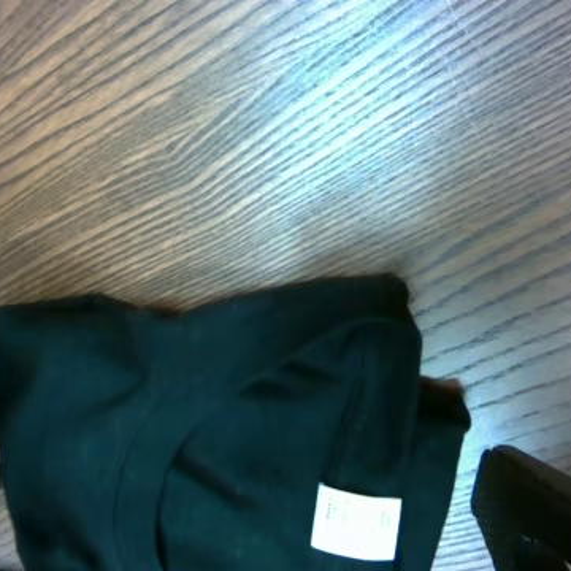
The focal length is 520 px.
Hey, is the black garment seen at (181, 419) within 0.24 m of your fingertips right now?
Yes.
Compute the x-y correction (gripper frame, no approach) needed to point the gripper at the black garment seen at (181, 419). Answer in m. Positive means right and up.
(-0.027, -0.094)
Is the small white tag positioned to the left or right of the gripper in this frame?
right
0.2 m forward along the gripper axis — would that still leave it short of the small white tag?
No.
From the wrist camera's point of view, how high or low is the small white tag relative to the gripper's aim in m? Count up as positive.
-0.104
